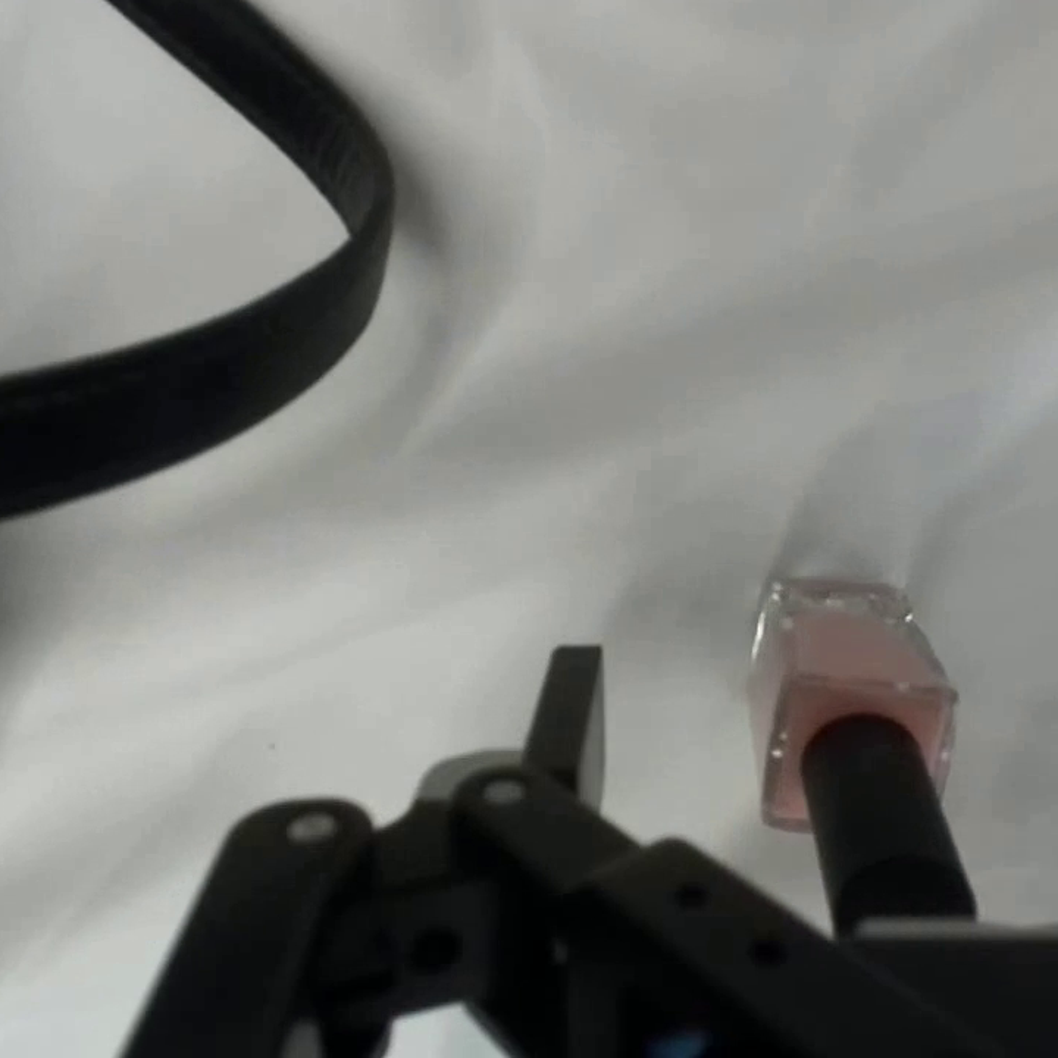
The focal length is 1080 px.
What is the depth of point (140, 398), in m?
0.113
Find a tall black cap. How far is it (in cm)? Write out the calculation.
Location: (883, 825)
Opposite edges: (816, 843), (943, 811)
Span in pixels = sqrt((943 - 816)^2 + (843 - 811)^2) = 131 px
Real span ≈ 1.8 cm
Depth = focal length * real span / span in pixels = 1080 * 1.8 / 131 = 14.8 cm
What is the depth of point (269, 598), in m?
0.199
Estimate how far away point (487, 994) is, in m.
0.115
